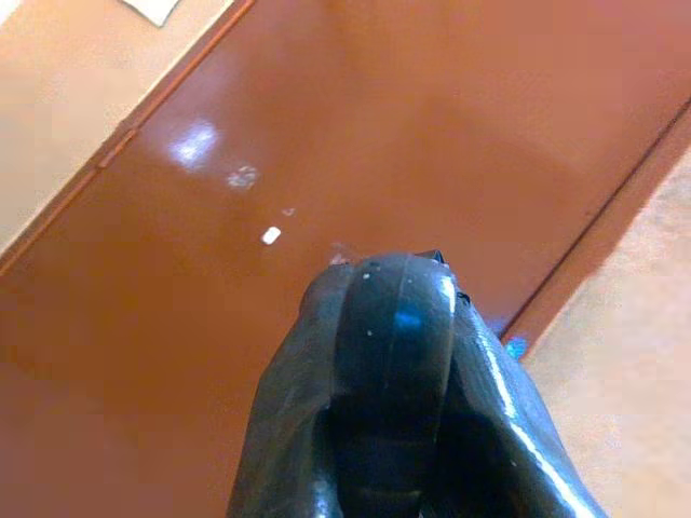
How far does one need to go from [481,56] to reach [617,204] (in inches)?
14.36

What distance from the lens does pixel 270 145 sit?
33.00 inches

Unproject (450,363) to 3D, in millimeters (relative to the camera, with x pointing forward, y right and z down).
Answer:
(62, 15, 16)

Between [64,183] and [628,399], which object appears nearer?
[628,399]

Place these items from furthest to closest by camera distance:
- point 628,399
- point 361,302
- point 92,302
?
point 92,302, point 628,399, point 361,302

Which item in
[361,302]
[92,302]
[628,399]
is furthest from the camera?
[92,302]

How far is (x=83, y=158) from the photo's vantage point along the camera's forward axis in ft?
2.903

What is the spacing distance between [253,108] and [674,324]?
2.634 feet

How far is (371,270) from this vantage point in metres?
0.065

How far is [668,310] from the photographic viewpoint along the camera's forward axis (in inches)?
24.76

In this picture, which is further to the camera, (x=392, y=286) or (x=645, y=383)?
(x=645, y=383)

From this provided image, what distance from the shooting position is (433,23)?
845 mm

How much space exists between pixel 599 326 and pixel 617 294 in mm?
60

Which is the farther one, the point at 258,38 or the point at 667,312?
the point at 258,38

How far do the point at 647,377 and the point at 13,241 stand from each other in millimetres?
1147

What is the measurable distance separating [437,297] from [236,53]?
0.974 meters

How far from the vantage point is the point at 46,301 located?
84.6 centimetres

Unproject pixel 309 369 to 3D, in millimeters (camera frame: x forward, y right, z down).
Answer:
(63, -6, 17)

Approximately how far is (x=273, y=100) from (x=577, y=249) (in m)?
0.618

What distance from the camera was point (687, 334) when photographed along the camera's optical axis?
1.998 feet

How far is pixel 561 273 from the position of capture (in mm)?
690

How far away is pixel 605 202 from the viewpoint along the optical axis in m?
0.678

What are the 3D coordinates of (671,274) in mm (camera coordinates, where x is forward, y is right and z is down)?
(647, 484, 30)
